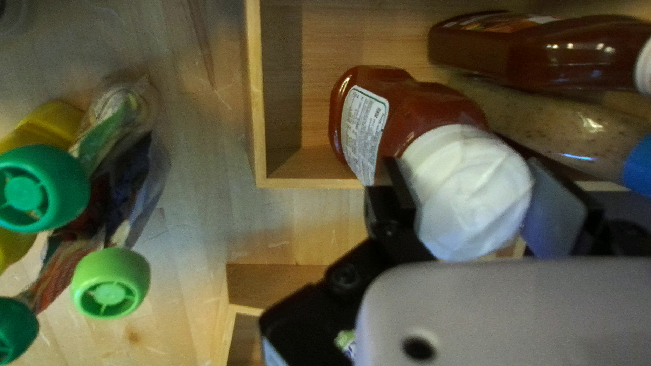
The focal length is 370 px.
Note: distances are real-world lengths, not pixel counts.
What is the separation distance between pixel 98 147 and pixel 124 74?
129mm

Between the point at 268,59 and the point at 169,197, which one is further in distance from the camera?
the point at 169,197

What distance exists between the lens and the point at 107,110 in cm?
19.6

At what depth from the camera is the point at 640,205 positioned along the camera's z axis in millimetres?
496

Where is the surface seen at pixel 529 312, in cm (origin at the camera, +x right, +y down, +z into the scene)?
(4.1, 2.6, 7.6)

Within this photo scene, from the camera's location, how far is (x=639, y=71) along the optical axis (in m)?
0.179

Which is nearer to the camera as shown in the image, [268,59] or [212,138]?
[268,59]

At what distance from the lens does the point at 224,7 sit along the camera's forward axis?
259 mm

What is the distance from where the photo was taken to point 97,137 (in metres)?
0.149

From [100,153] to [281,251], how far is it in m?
0.228

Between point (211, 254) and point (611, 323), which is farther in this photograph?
point (211, 254)

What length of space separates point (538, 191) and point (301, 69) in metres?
0.195

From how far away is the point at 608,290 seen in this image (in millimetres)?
82

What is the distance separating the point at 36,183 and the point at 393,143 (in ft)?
0.458

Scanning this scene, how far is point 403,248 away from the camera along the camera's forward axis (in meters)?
0.113

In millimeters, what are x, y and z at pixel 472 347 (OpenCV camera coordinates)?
(28, 31, 71)

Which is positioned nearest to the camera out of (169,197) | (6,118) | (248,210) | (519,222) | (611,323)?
(611,323)

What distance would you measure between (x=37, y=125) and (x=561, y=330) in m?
0.264

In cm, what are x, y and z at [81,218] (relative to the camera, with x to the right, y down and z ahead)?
(-13.4, 2.0, 20.0)

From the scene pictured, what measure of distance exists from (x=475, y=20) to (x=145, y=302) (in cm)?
37.0

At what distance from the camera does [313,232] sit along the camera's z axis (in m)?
0.366

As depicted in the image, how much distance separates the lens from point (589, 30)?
0.191 meters

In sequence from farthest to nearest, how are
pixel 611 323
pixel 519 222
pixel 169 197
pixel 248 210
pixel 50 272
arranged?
pixel 248 210
pixel 169 197
pixel 50 272
pixel 519 222
pixel 611 323
